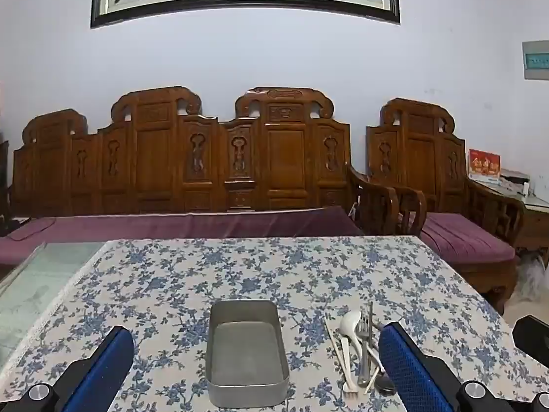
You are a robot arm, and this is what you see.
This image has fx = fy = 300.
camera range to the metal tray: 47.0 centimetres
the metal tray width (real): 13.6 centimetres
